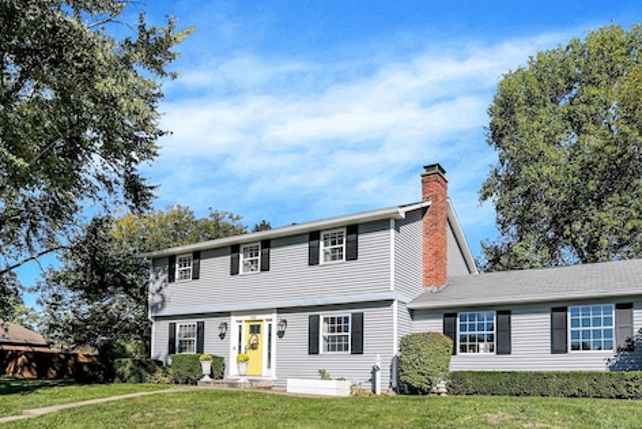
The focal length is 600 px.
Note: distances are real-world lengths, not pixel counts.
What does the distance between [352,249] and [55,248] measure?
1128 cm

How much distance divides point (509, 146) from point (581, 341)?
17.4 m

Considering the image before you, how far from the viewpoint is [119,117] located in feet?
60.5

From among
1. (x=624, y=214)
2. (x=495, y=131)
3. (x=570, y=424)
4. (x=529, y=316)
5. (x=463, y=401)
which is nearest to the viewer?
(x=570, y=424)

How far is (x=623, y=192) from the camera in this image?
89.0 feet

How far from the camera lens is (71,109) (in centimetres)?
1835

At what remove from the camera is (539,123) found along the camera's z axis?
102 ft

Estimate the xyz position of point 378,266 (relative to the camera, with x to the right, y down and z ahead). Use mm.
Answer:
(1858, 1659, 19058)

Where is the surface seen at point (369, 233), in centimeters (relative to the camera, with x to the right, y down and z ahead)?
(159, 63, 1951)

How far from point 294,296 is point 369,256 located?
3269mm

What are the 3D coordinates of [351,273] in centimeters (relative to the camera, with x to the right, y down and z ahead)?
(102, 193, 1966)

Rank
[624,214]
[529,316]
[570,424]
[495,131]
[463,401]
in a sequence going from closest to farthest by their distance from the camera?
[570,424] < [463,401] < [529,316] < [624,214] < [495,131]

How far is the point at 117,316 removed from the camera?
3277 centimetres

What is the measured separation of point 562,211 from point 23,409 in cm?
2449

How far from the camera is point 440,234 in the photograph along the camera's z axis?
21460 millimetres

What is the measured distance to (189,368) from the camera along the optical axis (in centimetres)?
2159

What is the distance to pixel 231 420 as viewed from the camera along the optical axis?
11.9 m

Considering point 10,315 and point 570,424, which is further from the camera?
point 10,315

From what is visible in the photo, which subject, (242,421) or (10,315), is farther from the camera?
(10,315)

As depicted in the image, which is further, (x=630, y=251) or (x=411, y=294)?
(x=630, y=251)

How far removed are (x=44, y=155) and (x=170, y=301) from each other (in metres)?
8.41

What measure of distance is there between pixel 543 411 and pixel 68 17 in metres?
16.1

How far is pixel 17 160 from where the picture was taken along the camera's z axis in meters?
16.1
